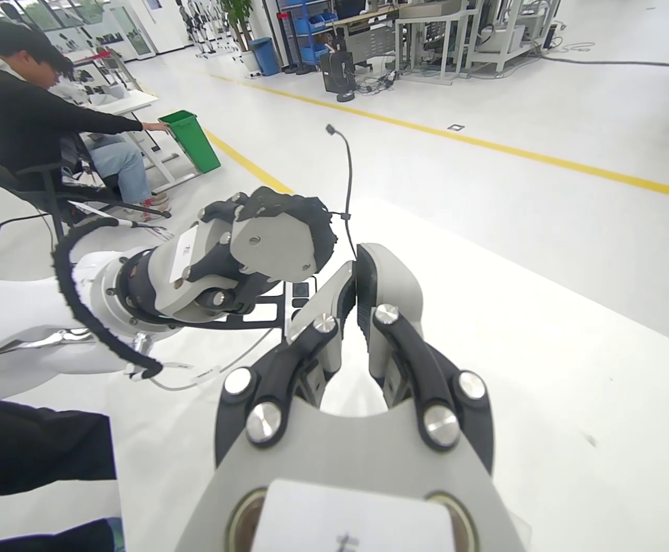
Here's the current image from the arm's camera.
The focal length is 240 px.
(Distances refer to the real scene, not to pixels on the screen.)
point-to-point distance the spot at pixel x=132, y=18–the spot at pixel x=340, y=53 ... 4.73 metres
point-to-point distance the spot at pixel x=377, y=190–the spot at pixel x=142, y=438 ... 1.68 metres
point-to-point distance the spot at pixel x=420, y=91–the spot at pixel x=425, y=187 ... 2.02 metres
camera depth of the spot at pixel x=420, y=91 ... 2.92 metres
depth reading for the spot at pixel x=340, y=53 ... 2.96 metres
depth to the spot at pixel x=132, y=18 ... 4.40 metres
